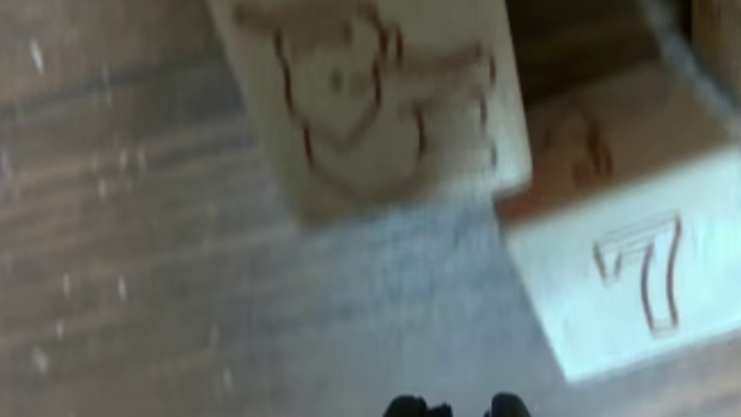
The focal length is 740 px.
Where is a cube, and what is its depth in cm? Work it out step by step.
Pixel: (359, 12)
Endpoints: (240, 86), (510, 37)
Apparent size = √((510 - 240)² + (86 - 37)²) = 274 px
True size ≈ 2.9 cm
Depth = focal length · true size / apparent size = 740 · 2.9 / 274 = 7.8 cm
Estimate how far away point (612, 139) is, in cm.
9.6
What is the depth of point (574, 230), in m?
0.090
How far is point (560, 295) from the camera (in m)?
0.094
